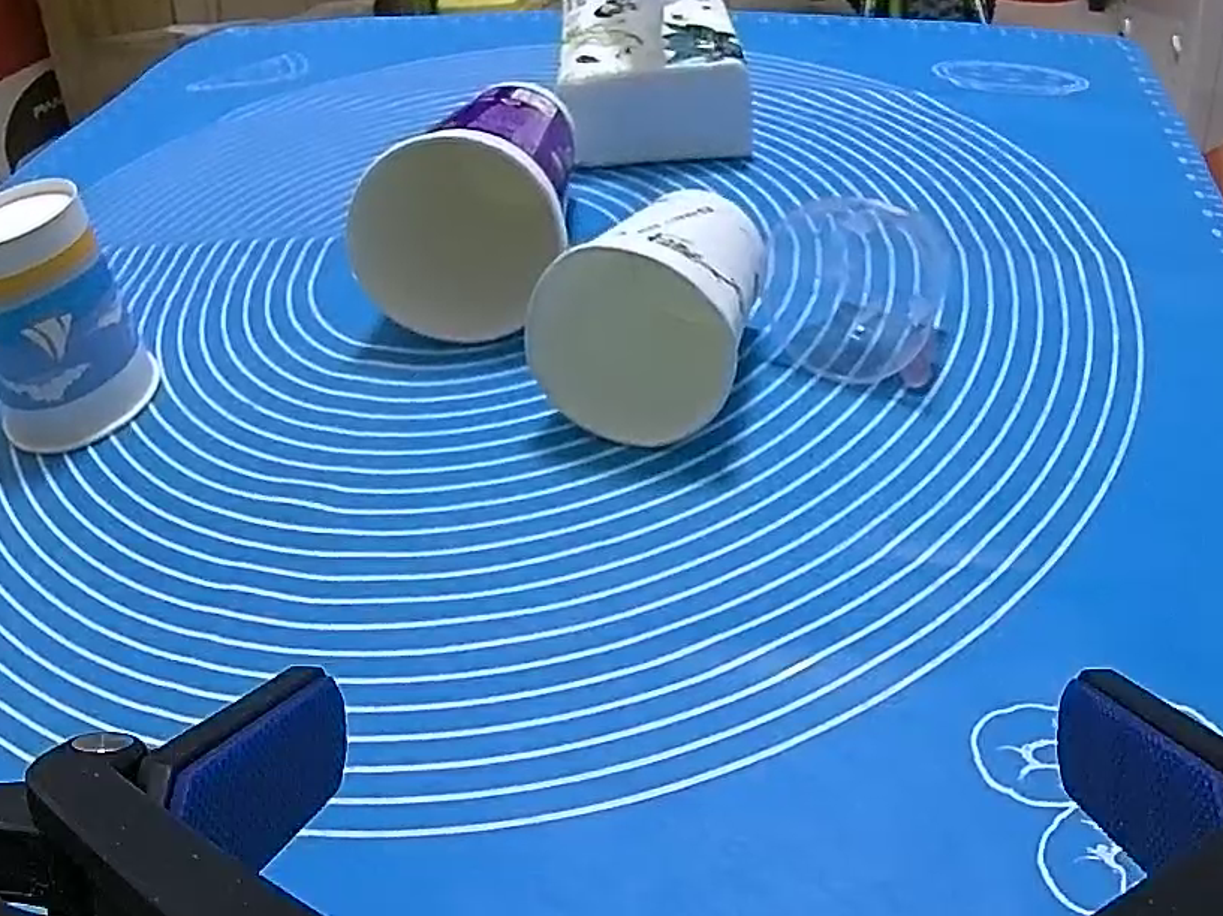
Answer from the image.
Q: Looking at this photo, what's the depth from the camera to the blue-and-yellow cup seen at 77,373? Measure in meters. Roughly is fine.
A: 0.36m, roughly.
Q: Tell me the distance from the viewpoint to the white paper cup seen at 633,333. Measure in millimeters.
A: It's 341mm away.
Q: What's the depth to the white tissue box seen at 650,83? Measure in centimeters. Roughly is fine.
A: It's roughly 50cm from the lens.
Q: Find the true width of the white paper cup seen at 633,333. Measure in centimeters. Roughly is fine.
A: About 6cm.
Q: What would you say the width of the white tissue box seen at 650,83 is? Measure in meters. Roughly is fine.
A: Something like 0.09m.
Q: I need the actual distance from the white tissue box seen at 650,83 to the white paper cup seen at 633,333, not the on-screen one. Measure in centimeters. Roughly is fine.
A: My estimate is 20cm.
